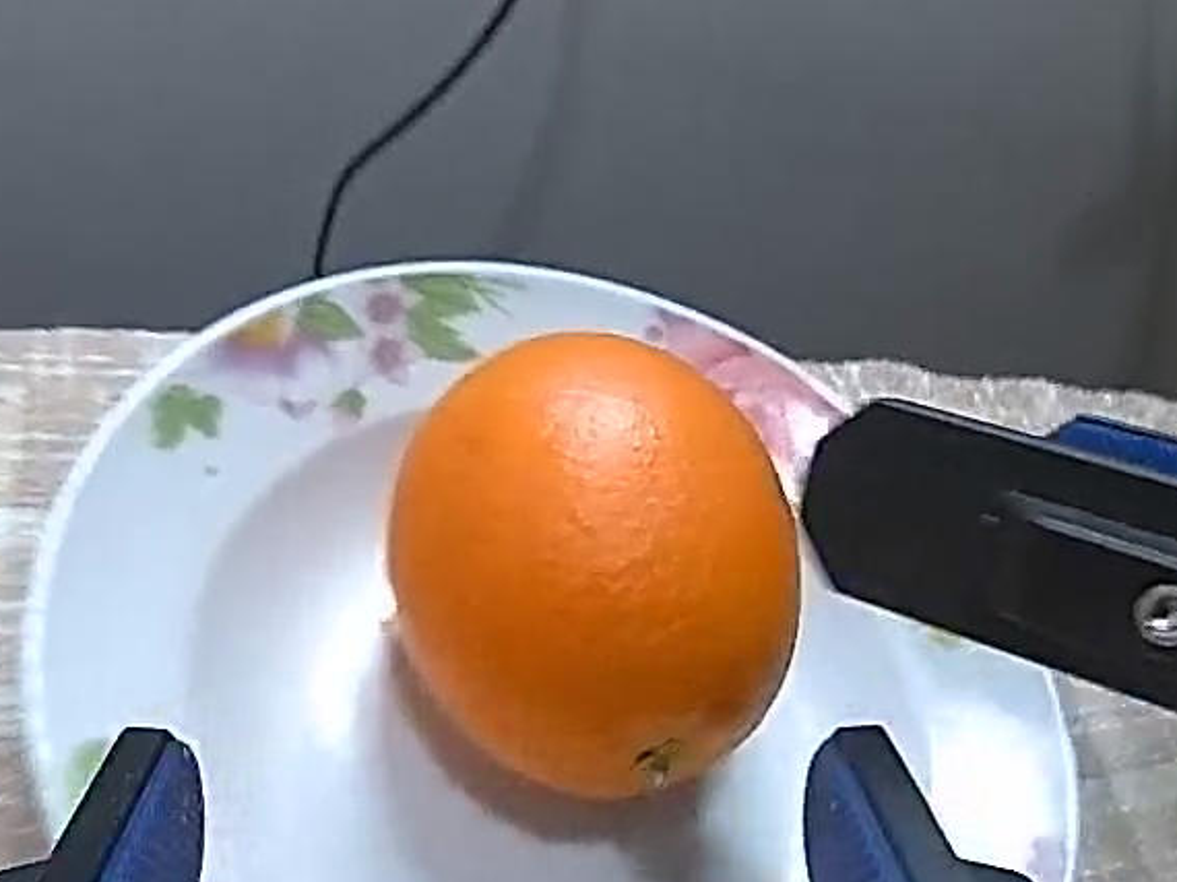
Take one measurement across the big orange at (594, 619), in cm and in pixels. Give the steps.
True size: about 6.9 cm
Endpoints: (594, 333), (594, 798)
Size in the image = 798 - 333 = 465 px
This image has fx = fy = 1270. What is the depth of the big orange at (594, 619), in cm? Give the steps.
Depth = focal length * true size / size in the image = 1270 * 6.9 / 465 = 18.8 cm
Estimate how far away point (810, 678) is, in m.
0.23
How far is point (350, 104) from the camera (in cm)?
40.0
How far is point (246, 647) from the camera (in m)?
0.20
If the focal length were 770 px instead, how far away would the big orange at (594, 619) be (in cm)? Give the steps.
Depth = focal length * true size / size in the image = 770 * 6.9 / 465 = 11.4 cm
